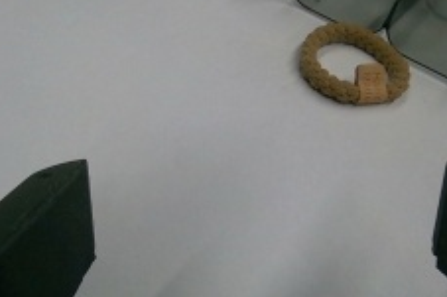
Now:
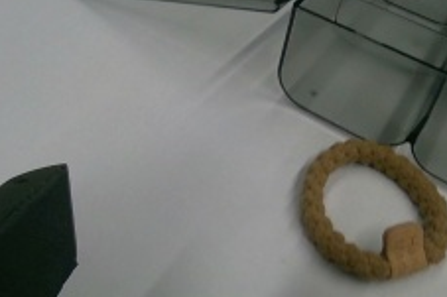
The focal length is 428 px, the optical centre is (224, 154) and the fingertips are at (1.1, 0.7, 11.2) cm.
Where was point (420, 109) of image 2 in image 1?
out of view
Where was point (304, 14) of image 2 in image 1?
out of view
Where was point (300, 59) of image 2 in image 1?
out of view
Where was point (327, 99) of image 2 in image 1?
out of view
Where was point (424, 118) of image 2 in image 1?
[395, 4]
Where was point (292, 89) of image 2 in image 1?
out of view
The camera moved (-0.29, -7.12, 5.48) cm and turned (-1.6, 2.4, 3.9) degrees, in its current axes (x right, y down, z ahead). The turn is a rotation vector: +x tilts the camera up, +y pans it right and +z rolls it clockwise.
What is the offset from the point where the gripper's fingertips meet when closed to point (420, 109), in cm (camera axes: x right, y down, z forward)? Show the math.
Same point in image 1: out of view, so can't triangulate
Depth ≈ 15.1 cm
Right of the camera = (x - centre x) × depth / focal length = (420 - 224) × 15.1 / 428 = 6.9 cm
Down from the camera = (y - centre y) × depth / focal length = (109 - 154) × 15.1 / 428 = -1.6 cm
From the fingertips = (right, down, depth) - fingertips = (6.9, -1.6, 15.1) - (1.1, 0.7, 11.2) = (5.8, -2.3, 3.9) cm
Between the fingers? no
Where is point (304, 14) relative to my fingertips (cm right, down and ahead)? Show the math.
Same point in image 1: out of view, so can't triangulate
Depth ≈ 15.3 cm
Right of the camera = (x - centre x) × depth / focal length = (304 - 224) × 15.3 / 428 = 2.9 cm
Down from the camera = (y - centre y) × depth / focal length = (14 - 154) × 15.3 / 428 = -5.0 cm
From the fingertips = (right, down, depth) - fingertips = (2.9, -5.0, 15.3) - (1.1, 0.7, 11.2) = (1.8, -5.7, 4.1) cm
Between the fingers? no
